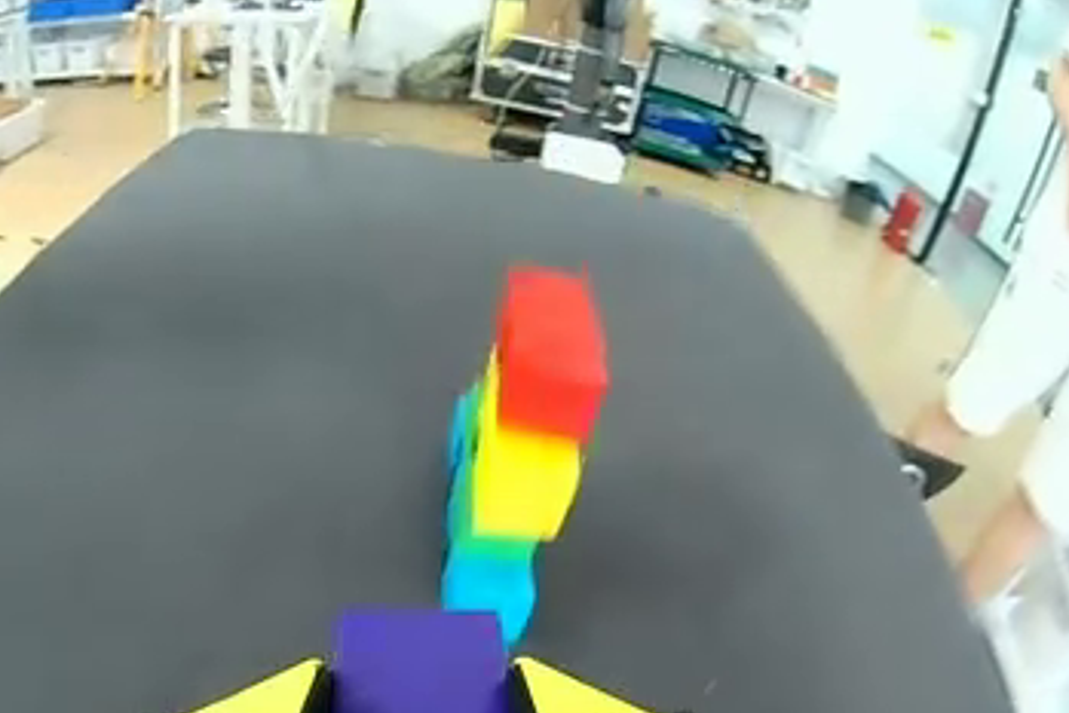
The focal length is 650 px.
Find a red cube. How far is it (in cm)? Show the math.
Location: (549, 332)
Edge pixels: (497, 354), (604, 354)
Apparent span = 604 - 497 = 107 px
True span ~ 3.5 cm
Distance = focal length * true span / apparent span = 650 * 3.5 / 107 = 21.3 cm
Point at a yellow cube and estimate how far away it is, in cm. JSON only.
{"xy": [522, 478], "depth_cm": 21.2}
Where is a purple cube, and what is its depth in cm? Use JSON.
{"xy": [418, 671], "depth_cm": 10.9}
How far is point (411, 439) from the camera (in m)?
0.339
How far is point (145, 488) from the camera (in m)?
0.284
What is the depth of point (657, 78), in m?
3.678
